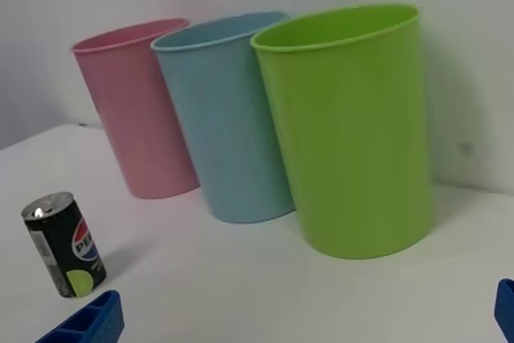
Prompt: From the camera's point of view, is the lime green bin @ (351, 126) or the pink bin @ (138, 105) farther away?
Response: the pink bin

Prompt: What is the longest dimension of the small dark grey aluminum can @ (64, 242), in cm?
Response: about 11.3 centimetres

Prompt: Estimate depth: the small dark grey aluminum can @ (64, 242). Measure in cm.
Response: about 51.8 centimetres

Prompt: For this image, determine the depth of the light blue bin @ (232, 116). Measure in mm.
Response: about 553 millimetres

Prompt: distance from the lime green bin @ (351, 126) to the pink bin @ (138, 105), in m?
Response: about 0.333 metres

